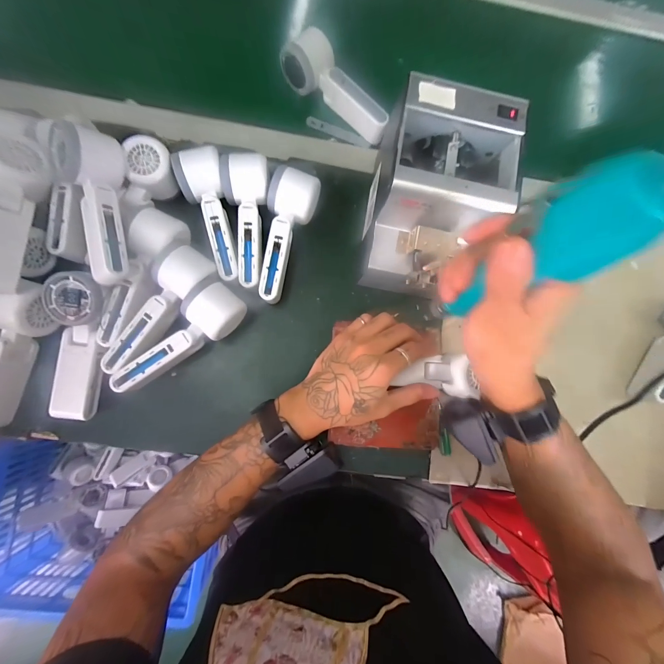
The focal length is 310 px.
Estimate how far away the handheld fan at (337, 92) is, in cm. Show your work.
Endpoints: (292, 40), (376, 145)
Actual size ~ 18.3 cm
Apparent size = sqrt((376 - 292)**2 + (145 - 40)**2) = 134 px
Depth = focal length * actual size / apparent size = 310 * 18.3 / 134 = 42.3 cm
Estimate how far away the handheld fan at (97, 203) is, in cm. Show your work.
Endpoints: (88, 127), (95, 280)
Actual size ~ 16.1 cm
Apparent size = sqrt((95 - 88)**2 + (280 - 127)**2) = 153 px
Depth = focal length * actual size / apparent size = 310 * 16.1 / 153 = 32.6 cm
